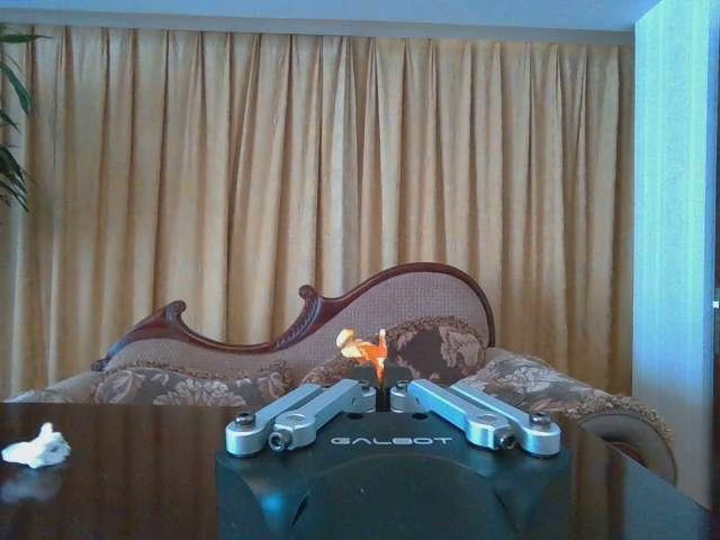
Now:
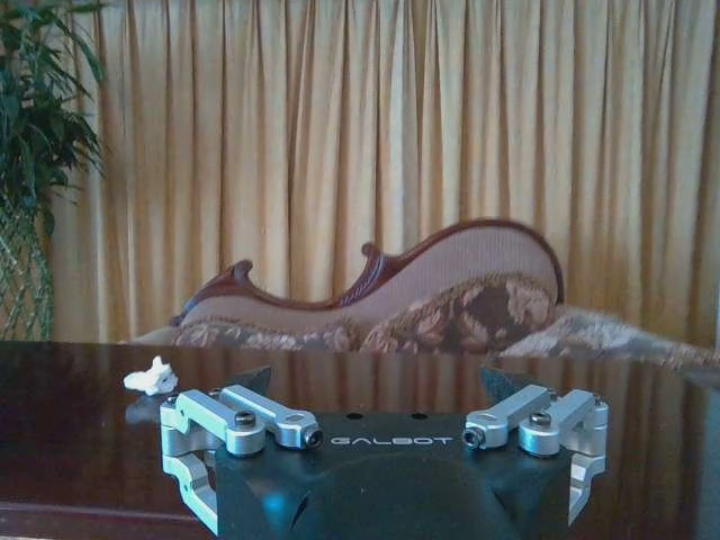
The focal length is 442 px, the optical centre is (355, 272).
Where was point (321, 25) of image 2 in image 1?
[265, 71]
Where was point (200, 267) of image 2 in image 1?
[131, 307]
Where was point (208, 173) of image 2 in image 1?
[144, 210]
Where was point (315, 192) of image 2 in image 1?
[255, 233]
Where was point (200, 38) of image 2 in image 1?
[142, 76]
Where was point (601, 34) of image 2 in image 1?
[524, 96]
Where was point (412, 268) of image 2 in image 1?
[349, 311]
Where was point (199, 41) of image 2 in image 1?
[140, 78]
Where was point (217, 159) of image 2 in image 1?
[154, 196]
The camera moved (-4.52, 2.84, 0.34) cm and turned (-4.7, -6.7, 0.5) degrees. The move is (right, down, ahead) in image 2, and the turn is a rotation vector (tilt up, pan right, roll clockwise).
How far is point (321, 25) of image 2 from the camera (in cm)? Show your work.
Match in image 1: (265, 71)
Lens distortion: small
With the camera's turn undone = (265, 71) rotated by (4.7, 6.7, -0.5) degrees = (313, 30)
Parallax in x = 313 - 321 = -8 px, too small to triangulate
Depth ≈ 236.3 cm
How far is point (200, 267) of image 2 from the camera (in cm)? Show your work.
Match in image 1: (131, 307)
Lens distortion: small
With the camera's turn undone = (131, 307) rotated by (4.7, 6.7, -0.5) degrees = (193, 271)
Parallax in x = 193 - 200 = -7 px, too small to triangulate
Depth ≈ 251.6 cm
